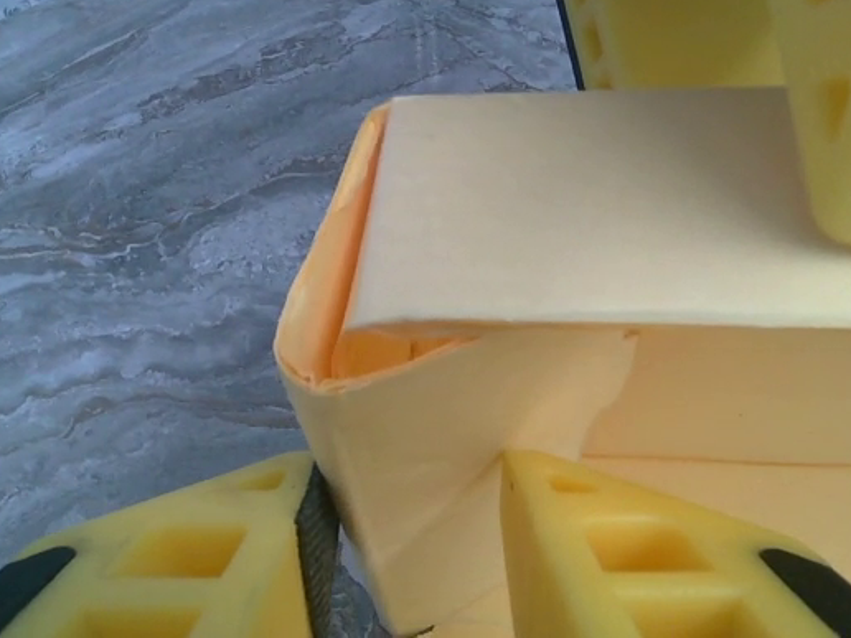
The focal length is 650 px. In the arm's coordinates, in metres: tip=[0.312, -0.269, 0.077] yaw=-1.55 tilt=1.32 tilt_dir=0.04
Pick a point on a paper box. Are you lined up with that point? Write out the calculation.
Paper box: pixel (447, 473)
Going straight down, the gripper lands at: (414, 486)
Offset right in the image ≈ 0.006 m
Offset up in the image ≈ -0.006 m, ignoring height (the point only appears above the landing spot because of the viewpoint)
Image right, in the arm's axes = (cos(yaw), sin(yaw)) = (cos(-1.55), sin(-1.55)) = (0.021, -1.000)
Image up, in the arm's axes = (-sin(yaw), cos(yaw)) = (1.000, 0.021)
Move = offset right × image right + offset up × image up = 0.006 × (0.021, -1.000) + (-0.006) × (1.000, 0.021) = (-0.006, -0.006) m
Target = tip + move = (0.312, -0.269) + (-0.006, -0.006) = (0.306, -0.275) m
Distance to move = √((-0.006)² + (-0.006)²) = 0.008 m
Lined up (within 0.02 m)? 0.008 < 0.02, so yes
